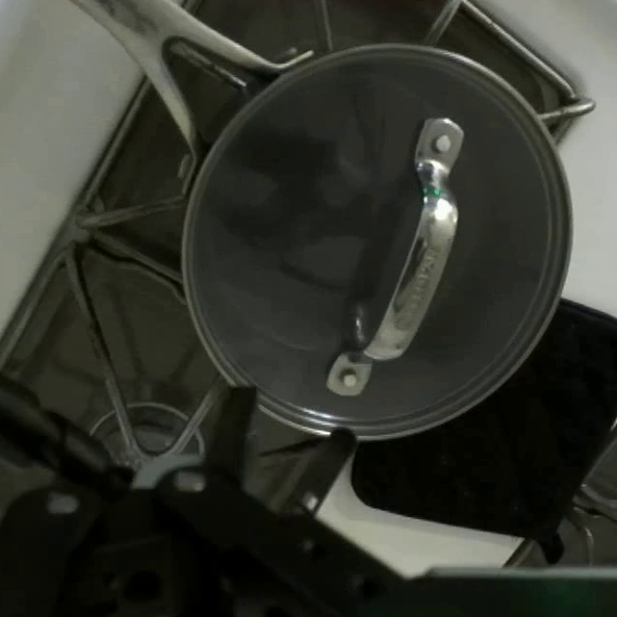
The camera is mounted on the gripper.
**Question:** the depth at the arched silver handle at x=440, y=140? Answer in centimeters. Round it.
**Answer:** 27 centimeters

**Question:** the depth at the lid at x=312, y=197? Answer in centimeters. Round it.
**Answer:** 29 centimeters

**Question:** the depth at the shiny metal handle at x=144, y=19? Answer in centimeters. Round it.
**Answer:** 24 centimeters

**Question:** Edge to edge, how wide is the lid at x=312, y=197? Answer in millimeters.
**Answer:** 167 millimeters

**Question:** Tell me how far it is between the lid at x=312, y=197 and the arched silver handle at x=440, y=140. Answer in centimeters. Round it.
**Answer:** 6 centimeters

